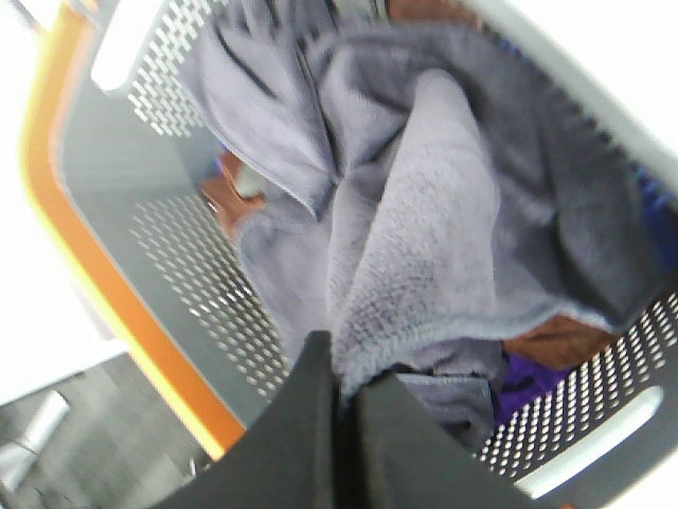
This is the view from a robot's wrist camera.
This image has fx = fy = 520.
Distance of the point at (313, 65) from the lens (millimeters)?
The camera is 315 millimeters from the point at (313, 65).
So how far is the point at (55, 438) from the point at (572, 467) (millimeters)?
Around 2106 millimeters, point to point.
How far from the camera would you say the point at (511, 85) is (millimeters)?
Depth: 320 millimeters.
Checking: how far is the point at (55, 438) from my camera right now (millimeters)?
1918 millimeters from the camera.
For this image, determine the depth of the point at (572, 467). (Unit: millimeters)
264 millimeters from the camera.
